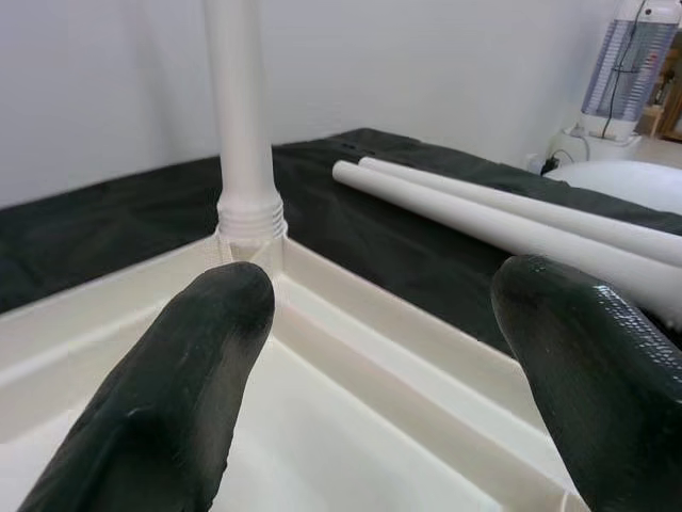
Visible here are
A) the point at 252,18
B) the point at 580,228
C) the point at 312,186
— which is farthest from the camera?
the point at 312,186

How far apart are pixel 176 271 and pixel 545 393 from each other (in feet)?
0.893

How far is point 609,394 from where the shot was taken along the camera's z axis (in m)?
0.064

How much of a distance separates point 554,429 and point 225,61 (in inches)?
11.03

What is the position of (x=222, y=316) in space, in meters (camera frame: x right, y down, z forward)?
(-0.021, 0.010, 0.073)

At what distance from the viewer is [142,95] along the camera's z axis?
458 millimetres

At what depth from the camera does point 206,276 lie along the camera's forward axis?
0.086 m

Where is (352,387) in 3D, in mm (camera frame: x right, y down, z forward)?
(5, 71, 236)

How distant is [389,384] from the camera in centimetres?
23.2

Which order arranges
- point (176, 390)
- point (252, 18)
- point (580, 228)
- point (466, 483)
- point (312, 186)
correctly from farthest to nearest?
point (312, 186), point (580, 228), point (252, 18), point (466, 483), point (176, 390)

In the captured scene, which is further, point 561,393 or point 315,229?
point 315,229

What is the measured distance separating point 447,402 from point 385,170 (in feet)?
1.056

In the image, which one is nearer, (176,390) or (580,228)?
(176,390)

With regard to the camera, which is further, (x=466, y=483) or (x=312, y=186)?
(x=312, y=186)

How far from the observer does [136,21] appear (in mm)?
428

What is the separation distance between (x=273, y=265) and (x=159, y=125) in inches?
10.53

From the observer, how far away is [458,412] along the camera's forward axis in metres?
0.216

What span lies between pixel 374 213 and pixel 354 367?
222 millimetres

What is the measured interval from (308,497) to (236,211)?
20.2 centimetres

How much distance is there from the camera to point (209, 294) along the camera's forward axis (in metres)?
0.077

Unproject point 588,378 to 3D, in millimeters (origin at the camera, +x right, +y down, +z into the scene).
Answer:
(39, 19, 68)

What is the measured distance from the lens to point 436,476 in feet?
0.638

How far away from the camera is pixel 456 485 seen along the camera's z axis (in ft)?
0.625
